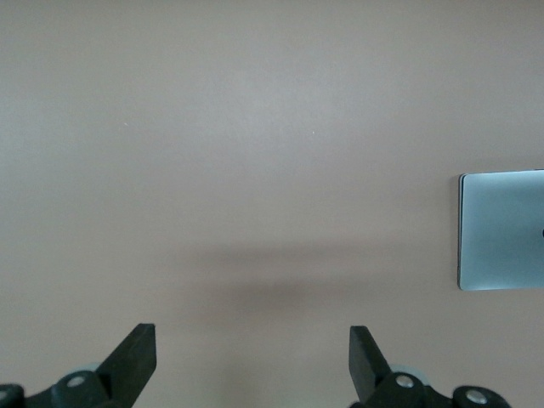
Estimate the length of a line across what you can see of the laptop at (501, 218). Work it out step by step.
Physical size: about 20.6 cm
Endpoints: (501, 172), (501, 288)
Size in pixels = 288 - 172 = 116 px
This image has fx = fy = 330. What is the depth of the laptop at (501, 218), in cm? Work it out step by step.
Depth = focal length * physical size / size in pixels = 330 * 20.6 / 116 = 58.6 cm
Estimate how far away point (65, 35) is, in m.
0.559
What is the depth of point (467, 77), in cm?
54.9
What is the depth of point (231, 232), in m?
0.592
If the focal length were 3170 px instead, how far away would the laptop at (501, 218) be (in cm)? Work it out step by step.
Depth = focal length * physical size / size in pixels = 3170 * 20.6 / 116 = 562.9 cm
